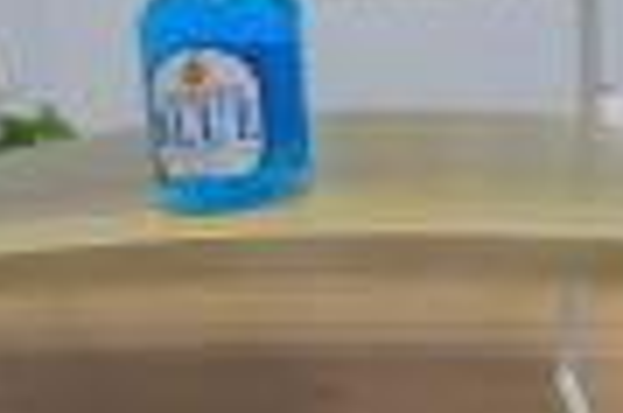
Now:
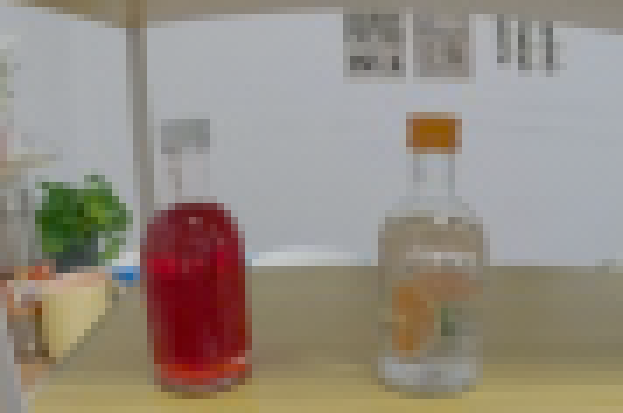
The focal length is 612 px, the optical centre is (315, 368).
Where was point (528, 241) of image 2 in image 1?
hidden
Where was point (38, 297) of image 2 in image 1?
out of view
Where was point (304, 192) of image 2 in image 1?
hidden
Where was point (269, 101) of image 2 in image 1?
hidden
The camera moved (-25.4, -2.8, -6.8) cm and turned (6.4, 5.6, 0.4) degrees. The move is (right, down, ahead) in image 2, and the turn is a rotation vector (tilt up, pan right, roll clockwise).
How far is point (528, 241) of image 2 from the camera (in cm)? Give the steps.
Match in image 1: hidden, so can't triangulate
Depth ≈ 200.7 cm
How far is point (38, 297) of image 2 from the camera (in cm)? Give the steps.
Match in image 1: out of view, so can't triangulate
Depth ≈ 61.5 cm
